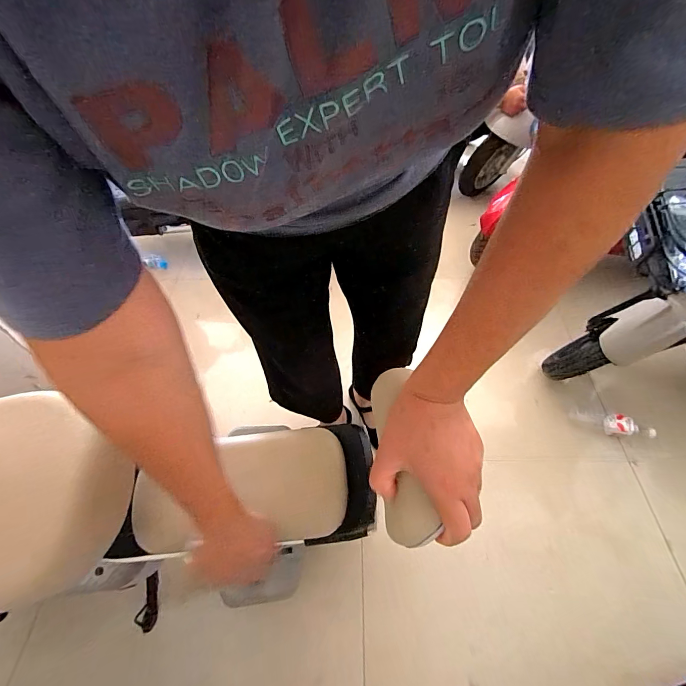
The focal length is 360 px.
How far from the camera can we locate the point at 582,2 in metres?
0.154

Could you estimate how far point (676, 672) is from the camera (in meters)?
0.783

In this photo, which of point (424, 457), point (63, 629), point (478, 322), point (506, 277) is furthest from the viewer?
point (63, 629)

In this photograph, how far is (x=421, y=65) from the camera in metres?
0.171

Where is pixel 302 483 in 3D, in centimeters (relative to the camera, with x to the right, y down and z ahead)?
(-5.6, 19.7, 50.8)

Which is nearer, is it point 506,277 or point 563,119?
point 563,119

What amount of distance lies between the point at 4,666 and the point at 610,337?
1738 mm

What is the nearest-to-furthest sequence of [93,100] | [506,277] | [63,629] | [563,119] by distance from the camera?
[93,100]
[563,119]
[506,277]
[63,629]

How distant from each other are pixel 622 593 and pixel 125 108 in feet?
4.296

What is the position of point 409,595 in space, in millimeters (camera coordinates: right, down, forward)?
(167, 630, 903)

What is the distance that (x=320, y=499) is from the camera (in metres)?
0.504

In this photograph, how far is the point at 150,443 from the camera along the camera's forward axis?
0.976 ft

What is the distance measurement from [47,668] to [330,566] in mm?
673

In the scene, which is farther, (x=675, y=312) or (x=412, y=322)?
(x=675, y=312)

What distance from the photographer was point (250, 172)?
197 millimetres

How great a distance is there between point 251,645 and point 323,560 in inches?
10.38

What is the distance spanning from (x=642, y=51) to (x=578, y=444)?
4.009 ft

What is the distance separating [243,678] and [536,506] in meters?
0.898

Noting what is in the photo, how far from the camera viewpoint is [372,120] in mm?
193

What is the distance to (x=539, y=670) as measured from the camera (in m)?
0.813

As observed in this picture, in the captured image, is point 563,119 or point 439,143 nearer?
point 563,119

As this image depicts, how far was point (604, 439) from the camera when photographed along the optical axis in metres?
1.109

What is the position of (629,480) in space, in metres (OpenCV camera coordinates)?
(0.824, 0.395, 1.043)
